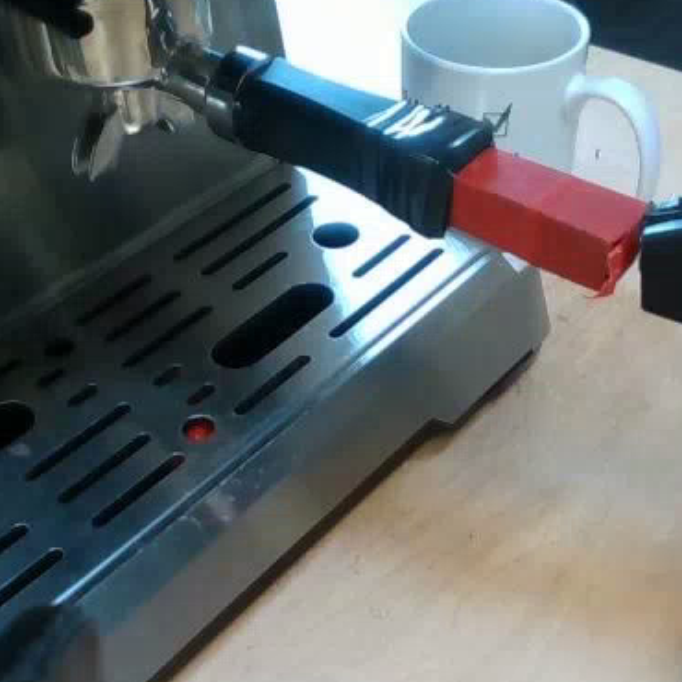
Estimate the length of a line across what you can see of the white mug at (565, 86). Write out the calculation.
Real size ≈ 11.6 cm
Opposite edges: (402, 31), (656, 117)
Size in pixels = √((656 - 402)² + (117 - 31)²) = 268 px
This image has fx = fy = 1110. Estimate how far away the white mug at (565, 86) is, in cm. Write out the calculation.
Depth = focal length · real size / size in pixels = 1110 · 11.6 / 268 = 48.0 cm
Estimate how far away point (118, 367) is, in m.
0.386
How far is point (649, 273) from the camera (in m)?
0.261
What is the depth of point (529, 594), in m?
0.383
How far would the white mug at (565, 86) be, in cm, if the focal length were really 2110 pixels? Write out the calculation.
Depth = focal length · real size / size in pixels = 2110 · 11.6 / 268 = 91.3 cm
